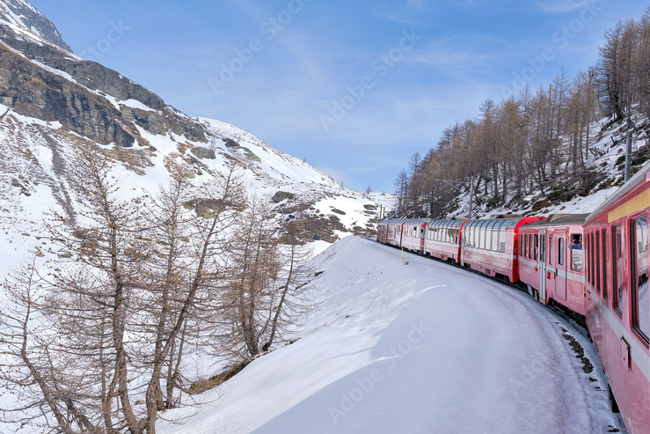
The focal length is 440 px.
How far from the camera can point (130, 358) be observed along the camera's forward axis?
12.5 meters

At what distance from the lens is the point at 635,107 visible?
171 ft

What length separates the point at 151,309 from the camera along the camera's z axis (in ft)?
42.6

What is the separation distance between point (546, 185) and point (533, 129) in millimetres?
11237

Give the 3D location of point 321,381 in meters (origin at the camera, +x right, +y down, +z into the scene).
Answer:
(-0.11, 4.16, 11.02)

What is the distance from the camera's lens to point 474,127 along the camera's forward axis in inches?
2886

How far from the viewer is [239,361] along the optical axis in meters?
22.6

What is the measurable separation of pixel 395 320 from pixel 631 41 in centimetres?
5227

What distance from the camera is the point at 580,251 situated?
10768 mm

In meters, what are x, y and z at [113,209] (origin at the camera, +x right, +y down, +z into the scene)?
(-5.73, -0.21, 11.62)

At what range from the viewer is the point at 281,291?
28.5 m

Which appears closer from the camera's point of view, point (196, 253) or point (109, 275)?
point (109, 275)

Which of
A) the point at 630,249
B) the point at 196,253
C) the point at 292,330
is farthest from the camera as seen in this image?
the point at 292,330

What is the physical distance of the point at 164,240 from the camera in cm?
1326

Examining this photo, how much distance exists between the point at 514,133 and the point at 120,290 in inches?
1957

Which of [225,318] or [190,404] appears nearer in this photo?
[190,404]

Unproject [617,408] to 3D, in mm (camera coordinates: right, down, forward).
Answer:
(4525, 2975, 6922)

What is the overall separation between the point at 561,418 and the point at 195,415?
37.0 ft

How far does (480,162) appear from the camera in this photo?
61288 millimetres

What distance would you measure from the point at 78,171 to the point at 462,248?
73.8 ft

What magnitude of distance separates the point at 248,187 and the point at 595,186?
107 ft

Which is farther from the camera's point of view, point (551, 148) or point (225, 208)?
point (551, 148)

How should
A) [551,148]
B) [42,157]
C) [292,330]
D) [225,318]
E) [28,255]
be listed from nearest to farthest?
[225,318], [292,330], [28,255], [551,148], [42,157]
